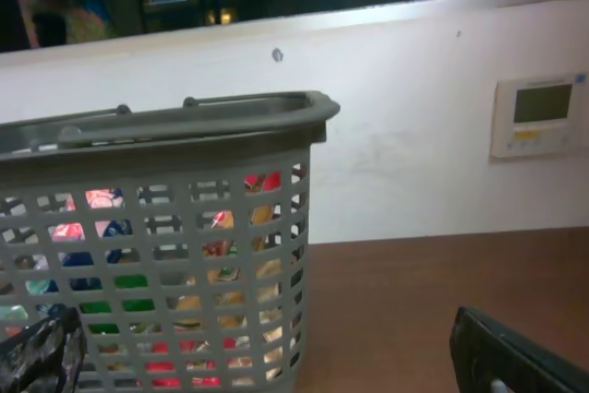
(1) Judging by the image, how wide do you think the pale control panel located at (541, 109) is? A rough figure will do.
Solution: 0.14m
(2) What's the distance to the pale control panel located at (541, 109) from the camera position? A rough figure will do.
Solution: 0.55m
